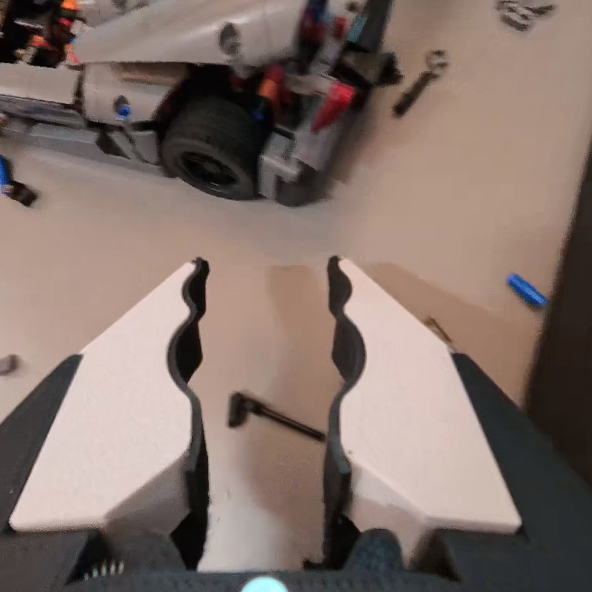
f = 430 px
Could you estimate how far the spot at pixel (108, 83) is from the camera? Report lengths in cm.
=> approx. 17.3cm
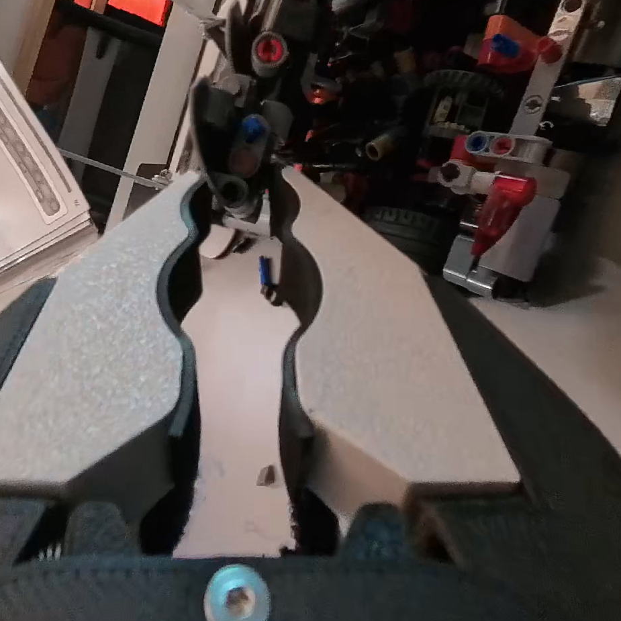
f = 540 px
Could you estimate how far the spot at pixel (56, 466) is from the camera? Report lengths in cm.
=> approx. 6.5cm
